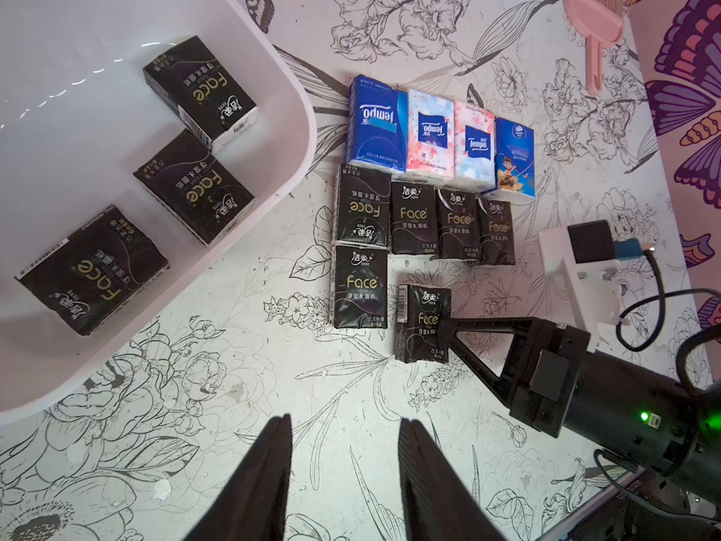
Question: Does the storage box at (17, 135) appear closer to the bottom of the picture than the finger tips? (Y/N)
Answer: N

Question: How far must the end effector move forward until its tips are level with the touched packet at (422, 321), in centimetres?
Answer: 15.2 cm

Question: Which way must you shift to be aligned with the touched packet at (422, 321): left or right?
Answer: Right

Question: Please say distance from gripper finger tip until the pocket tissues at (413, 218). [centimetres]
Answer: 20.6 cm

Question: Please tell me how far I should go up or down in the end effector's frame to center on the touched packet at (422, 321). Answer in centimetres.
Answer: Down 7.5 cm

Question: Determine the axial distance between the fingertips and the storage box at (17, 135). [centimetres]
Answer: 14.8 cm

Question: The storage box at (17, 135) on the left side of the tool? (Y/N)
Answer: Y

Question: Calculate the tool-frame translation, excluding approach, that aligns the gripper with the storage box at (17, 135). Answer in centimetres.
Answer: Left 21.2 cm, up 6.7 cm

